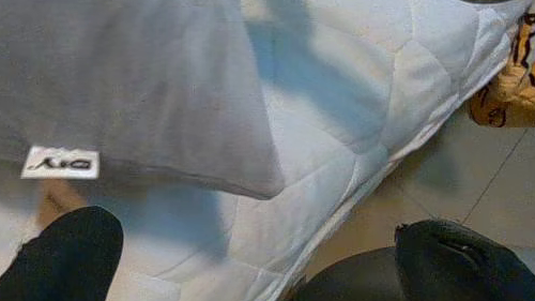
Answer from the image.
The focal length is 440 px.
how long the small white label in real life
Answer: The maximum extent of the small white label is roughly 3 cm.
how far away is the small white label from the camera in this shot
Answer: The depth of the small white label is 16 cm.
